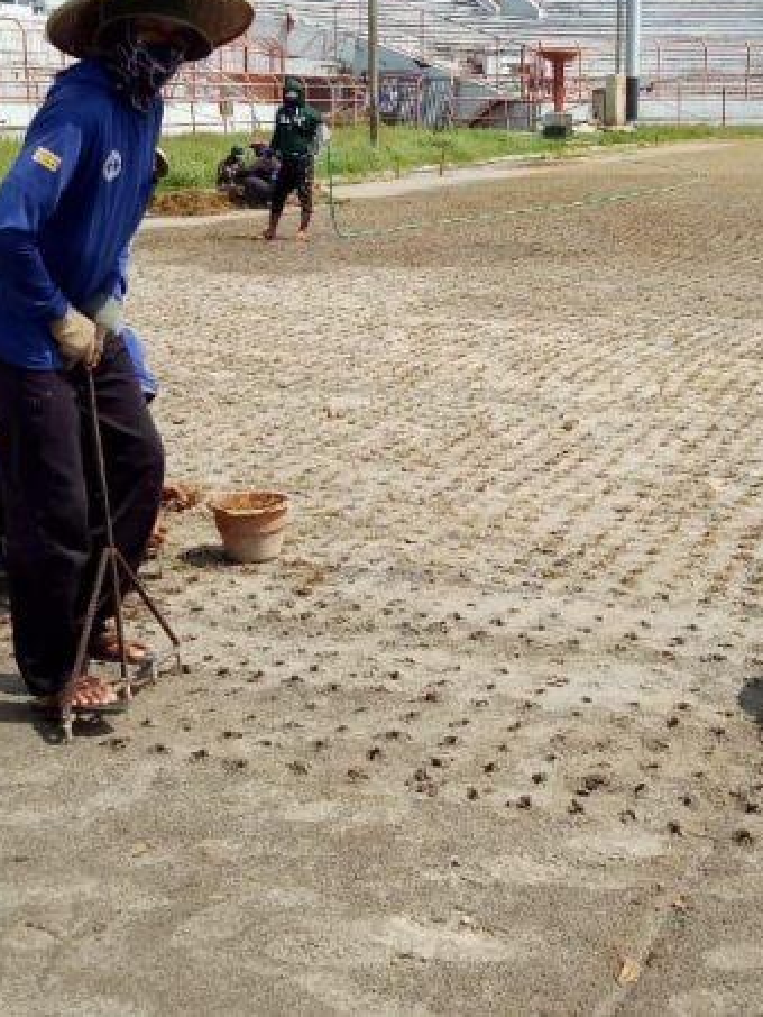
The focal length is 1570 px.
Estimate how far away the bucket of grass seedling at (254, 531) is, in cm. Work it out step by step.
Endpoints: (207, 506), (290, 506)
Physical size ~ 29.5 cm
Size in pixels = 290 - 207 = 83 px
Depth = focal length * physical size / size in pixels = 1570 * 29.5 / 83 = 558.0 cm
